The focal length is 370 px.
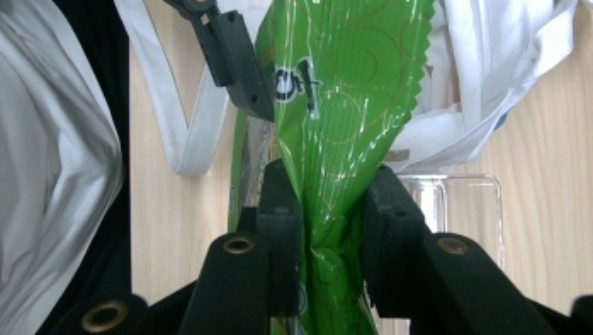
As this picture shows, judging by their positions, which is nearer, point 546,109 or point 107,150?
point 546,109

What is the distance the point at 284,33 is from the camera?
7.9 centimetres

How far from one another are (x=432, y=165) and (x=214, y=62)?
0.168 metres

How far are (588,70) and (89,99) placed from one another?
48.4cm

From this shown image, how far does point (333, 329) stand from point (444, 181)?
280 mm

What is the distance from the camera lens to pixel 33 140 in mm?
322

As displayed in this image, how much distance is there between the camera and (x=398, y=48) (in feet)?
0.260

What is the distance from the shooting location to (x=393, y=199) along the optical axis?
0.265 feet

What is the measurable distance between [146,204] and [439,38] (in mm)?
290

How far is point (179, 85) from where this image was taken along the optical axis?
12.77 inches

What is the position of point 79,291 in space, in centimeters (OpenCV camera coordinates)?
(-22.3, 12.7, 37.5)

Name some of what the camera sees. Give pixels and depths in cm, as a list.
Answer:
- snack bag (342, 70): 8.0 cm

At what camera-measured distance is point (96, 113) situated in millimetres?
371

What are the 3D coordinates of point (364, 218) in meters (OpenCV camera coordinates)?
(0.016, 0.012, 0.088)

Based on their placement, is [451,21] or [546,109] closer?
[451,21]

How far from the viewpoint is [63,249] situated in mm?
353

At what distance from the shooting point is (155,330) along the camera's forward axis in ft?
0.202

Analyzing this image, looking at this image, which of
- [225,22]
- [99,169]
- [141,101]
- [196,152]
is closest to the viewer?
[225,22]
